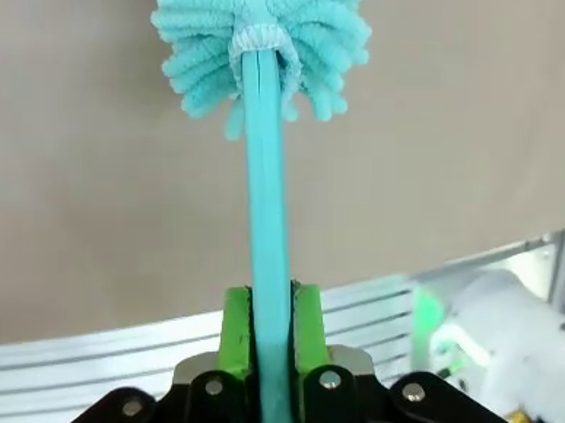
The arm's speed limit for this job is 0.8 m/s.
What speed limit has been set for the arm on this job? 0.8 m/s
i need the depth for pixel (351, 394)
(Unit: cm) Round it. 10 centimeters.
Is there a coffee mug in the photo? No, there is no coffee mug in view.
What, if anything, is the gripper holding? The gripper is holding a teal duster by its handle.
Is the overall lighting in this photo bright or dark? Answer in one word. Bright
When you look at this photo, can you tell me which of the two, pixel (316, 385) or pixel (12, 70), is positioned farther away from the camera that took it? Pixel (12, 70).
Which one is more distant from the lens: the teal handle @ (269, 216) or pixel (486, 207)? Pixel (486, 207).
